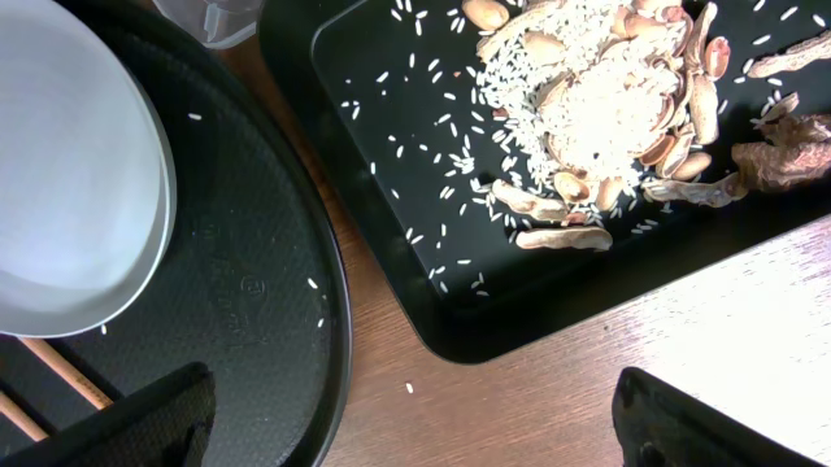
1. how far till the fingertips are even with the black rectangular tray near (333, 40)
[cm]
15.5
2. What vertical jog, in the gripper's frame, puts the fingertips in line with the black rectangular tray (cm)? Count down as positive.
-7.1
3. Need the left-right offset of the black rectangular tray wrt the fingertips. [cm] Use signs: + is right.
-4.0
